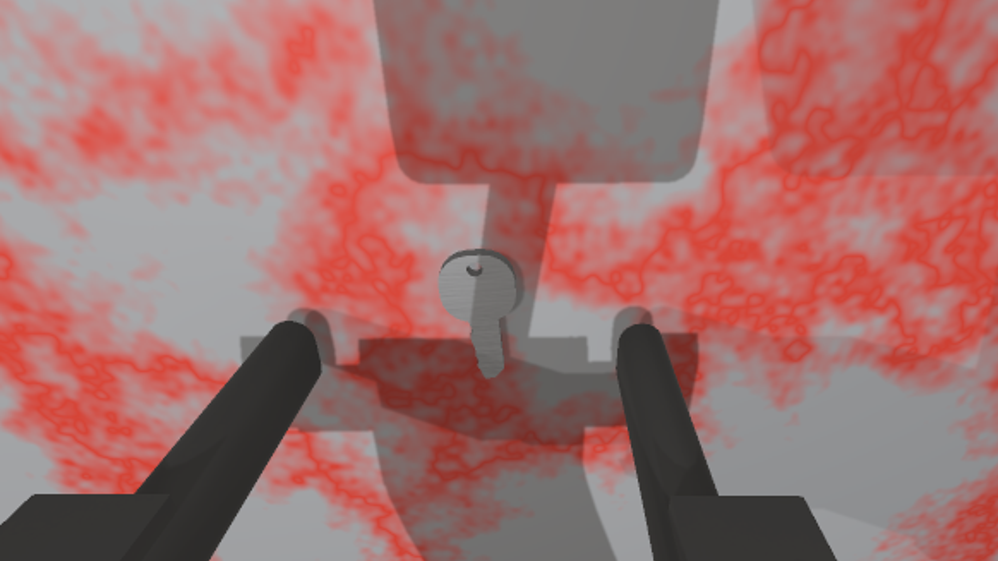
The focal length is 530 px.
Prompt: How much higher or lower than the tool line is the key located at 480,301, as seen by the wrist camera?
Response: up by 1.1 cm

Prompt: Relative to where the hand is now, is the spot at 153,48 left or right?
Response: left

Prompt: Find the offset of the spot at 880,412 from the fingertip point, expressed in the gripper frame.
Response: right by 12.6 cm, down by 3.6 cm and forward by 1.6 cm

